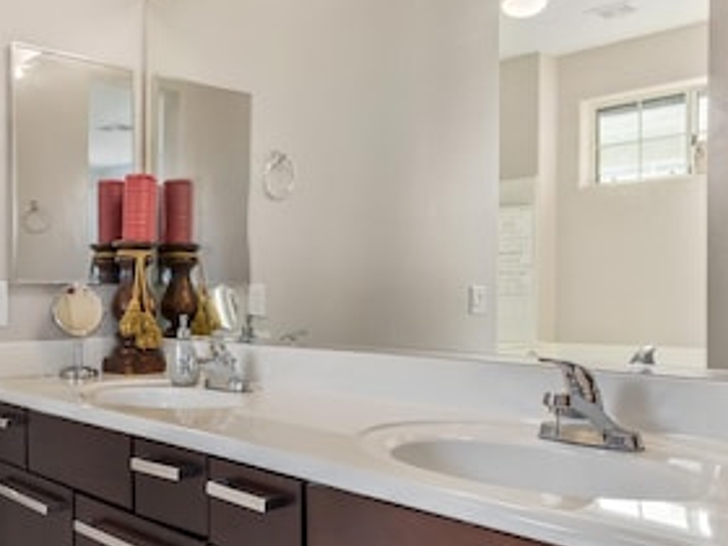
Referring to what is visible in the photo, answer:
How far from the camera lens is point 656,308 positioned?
53.8 inches

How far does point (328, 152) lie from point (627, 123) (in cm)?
68

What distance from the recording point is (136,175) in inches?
79.3

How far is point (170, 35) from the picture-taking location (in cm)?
210

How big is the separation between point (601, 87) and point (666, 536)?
866 mm

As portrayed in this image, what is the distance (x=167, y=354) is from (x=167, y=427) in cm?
78

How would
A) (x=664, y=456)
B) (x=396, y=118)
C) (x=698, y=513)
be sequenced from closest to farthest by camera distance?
(x=698, y=513)
(x=664, y=456)
(x=396, y=118)

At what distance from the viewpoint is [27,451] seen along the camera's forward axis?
1558mm

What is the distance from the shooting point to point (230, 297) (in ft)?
6.46

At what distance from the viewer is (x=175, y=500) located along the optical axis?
1214mm

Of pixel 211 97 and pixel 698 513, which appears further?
pixel 211 97

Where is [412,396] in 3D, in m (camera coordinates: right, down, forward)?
(0.08, 0.25, 1.57)

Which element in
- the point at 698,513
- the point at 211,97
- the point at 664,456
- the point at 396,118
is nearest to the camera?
the point at 698,513

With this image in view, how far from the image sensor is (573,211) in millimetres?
1449

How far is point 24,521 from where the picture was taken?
155 cm

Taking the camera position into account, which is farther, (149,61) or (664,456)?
(149,61)

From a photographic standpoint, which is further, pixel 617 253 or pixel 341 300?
pixel 341 300

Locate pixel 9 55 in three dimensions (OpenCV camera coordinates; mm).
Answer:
(-914, -567, 1803)

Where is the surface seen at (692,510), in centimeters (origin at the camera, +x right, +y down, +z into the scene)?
(33, 25, 87)

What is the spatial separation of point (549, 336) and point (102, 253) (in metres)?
1.18

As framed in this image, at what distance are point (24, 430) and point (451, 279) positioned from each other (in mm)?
985

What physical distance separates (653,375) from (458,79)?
2.21 feet

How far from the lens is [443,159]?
5.32 ft
